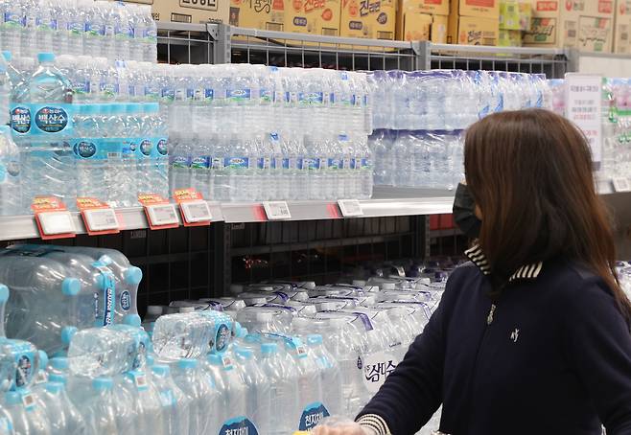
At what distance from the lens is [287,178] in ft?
10.9

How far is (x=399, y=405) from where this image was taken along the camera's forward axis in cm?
217

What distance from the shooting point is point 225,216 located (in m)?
2.93

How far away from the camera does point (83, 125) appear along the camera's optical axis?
2.77 metres

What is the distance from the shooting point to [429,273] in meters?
4.39

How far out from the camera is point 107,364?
8.09 ft

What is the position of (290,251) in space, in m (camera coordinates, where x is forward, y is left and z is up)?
(4.48, 0.11, -0.15)

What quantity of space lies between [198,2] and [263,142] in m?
0.84

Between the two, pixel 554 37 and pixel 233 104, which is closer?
pixel 233 104

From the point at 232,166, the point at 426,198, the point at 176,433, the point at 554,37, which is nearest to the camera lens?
the point at 176,433

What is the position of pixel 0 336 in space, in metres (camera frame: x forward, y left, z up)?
(2.41, 0.75, -0.29)

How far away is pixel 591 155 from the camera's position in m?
2.00

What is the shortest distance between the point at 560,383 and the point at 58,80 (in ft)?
5.03

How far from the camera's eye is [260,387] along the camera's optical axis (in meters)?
2.88

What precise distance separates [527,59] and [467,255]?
3.33 meters

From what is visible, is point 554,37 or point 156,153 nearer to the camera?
point 156,153

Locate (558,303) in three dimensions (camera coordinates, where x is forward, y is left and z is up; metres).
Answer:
(1.94, -0.47, -0.17)

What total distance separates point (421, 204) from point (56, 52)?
1422 mm

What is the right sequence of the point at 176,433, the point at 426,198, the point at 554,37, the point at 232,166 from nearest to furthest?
1. the point at 176,433
2. the point at 232,166
3. the point at 426,198
4. the point at 554,37

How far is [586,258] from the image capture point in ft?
6.40

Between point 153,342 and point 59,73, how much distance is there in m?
0.79

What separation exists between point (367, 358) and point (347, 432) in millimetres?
1361

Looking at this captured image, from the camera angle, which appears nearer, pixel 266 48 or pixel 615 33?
pixel 266 48
